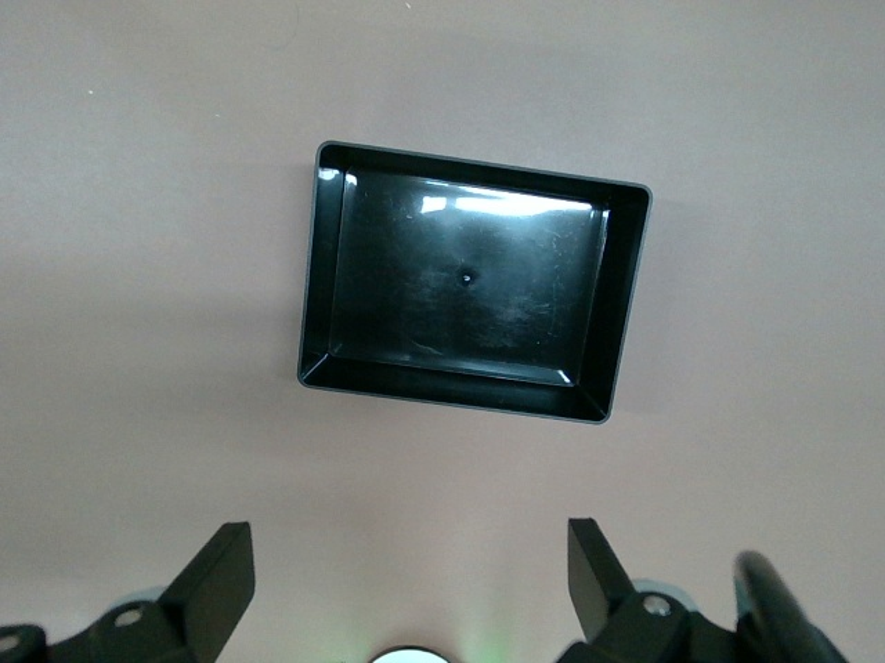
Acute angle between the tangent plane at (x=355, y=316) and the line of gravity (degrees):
89 degrees
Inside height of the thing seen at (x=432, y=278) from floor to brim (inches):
3.7 inches
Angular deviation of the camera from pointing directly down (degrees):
10 degrees
